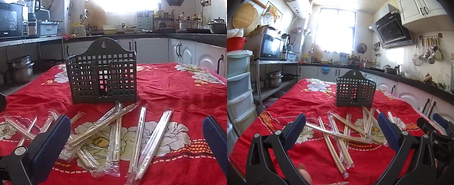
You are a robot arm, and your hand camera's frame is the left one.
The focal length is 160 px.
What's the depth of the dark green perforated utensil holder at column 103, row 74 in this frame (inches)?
15.6
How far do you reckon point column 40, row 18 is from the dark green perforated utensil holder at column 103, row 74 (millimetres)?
1699
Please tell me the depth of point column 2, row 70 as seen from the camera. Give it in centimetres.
125.7
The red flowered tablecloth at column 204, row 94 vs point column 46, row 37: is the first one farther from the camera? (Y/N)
N
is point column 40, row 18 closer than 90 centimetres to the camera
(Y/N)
N
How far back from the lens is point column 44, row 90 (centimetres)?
52.9
